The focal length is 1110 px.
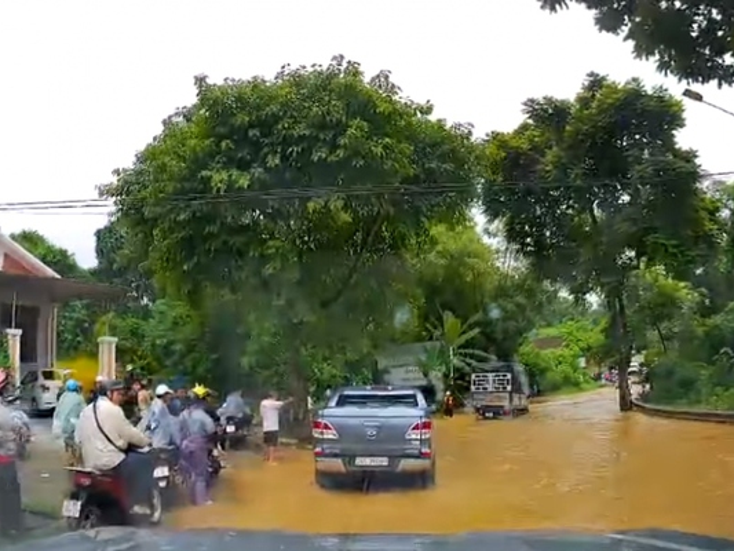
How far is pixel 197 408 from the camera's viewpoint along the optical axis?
995cm

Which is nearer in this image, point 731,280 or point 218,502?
point 218,502

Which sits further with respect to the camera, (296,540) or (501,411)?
(501,411)

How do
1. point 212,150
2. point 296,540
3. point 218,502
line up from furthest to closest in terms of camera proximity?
point 212,150
point 218,502
point 296,540

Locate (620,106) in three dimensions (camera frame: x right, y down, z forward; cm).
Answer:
(312, -208, 1374)

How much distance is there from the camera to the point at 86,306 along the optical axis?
12.0m

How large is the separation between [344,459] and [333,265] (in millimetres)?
3529

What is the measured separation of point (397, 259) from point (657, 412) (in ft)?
19.9

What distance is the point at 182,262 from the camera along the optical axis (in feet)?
43.2

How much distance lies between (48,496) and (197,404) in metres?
2.11

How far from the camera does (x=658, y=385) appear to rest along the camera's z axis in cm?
1802

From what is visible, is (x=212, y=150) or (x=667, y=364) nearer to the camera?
(x=212, y=150)

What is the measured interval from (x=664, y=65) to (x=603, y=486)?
594 cm

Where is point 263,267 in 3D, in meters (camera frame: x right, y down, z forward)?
(-1.22, -0.09, 13.15)

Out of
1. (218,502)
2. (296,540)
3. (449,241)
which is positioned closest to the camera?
(296,540)

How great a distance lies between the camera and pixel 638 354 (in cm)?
1784

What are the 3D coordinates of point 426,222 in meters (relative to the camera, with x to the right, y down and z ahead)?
(0.75, -0.67, 14.02)

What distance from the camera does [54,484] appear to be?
8.62 metres

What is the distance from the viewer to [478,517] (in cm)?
951

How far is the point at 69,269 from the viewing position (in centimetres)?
1365

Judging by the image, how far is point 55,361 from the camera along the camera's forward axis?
11.4m

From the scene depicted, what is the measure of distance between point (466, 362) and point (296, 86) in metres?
6.24

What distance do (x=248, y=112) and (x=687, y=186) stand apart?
5553mm
